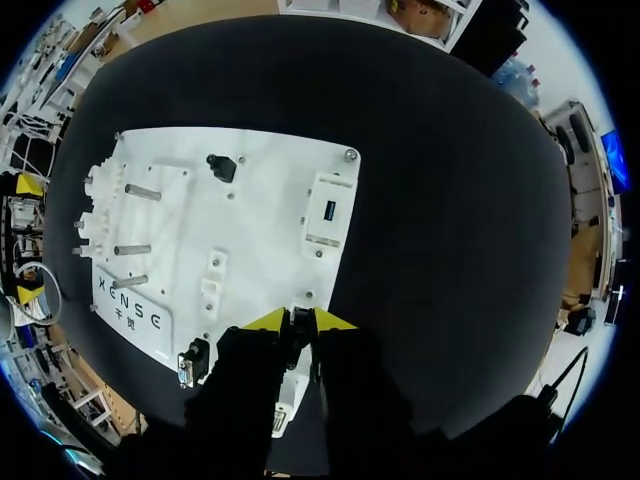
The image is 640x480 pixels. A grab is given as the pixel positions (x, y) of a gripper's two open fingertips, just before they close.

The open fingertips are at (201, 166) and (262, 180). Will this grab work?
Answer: Yes

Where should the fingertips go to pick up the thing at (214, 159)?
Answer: [[222, 150], [239, 198]]

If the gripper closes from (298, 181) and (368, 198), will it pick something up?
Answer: Yes

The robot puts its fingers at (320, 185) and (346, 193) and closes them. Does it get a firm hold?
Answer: No

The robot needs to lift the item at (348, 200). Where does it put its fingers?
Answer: [[293, 206], [362, 222]]

